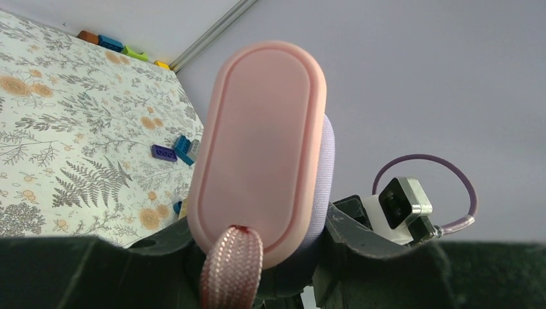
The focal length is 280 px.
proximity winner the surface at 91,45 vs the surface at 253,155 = The surface at 253,155
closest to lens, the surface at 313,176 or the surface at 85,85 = The surface at 313,176
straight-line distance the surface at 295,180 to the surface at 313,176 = 5mm
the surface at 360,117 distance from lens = 784mm
